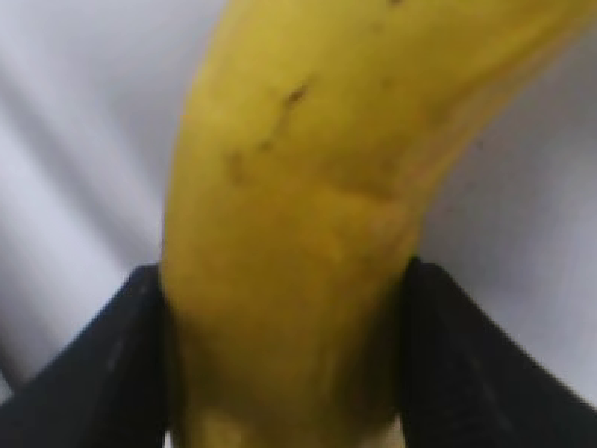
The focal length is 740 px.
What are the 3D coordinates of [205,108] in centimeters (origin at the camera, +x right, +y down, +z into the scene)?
(-1.2, -1.5, 9.4)

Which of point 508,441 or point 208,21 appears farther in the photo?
point 208,21

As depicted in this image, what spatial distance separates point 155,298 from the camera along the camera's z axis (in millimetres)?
105

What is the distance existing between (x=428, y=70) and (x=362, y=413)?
2.12 inches

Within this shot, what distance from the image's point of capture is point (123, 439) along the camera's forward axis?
0.280 feet

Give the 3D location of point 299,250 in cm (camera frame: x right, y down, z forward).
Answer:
(0.0, 0.3, 9.5)

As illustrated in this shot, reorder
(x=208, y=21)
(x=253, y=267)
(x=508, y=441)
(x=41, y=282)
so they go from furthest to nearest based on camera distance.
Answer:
1. (x=41, y=282)
2. (x=208, y=21)
3. (x=253, y=267)
4. (x=508, y=441)

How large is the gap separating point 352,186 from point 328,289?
15 mm

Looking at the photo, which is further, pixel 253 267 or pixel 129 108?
pixel 129 108

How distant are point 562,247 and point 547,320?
1.3cm

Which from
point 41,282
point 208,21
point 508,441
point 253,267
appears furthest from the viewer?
point 41,282

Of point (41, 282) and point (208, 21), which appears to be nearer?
point (208, 21)

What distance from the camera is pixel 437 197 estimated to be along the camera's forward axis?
123mm

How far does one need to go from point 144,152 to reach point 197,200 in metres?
0.053

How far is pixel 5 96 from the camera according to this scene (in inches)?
6.15

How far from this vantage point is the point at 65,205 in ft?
0.526

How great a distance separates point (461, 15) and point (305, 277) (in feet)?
0.125

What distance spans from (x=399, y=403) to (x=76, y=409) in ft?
0.180

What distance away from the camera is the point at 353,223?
3.79 inches

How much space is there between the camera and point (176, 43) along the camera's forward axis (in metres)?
0.133

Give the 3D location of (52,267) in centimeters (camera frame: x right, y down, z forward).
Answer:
(-5.5, 1.0, 16.9)

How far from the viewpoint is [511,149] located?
115mm

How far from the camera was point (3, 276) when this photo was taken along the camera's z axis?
0.580 feet
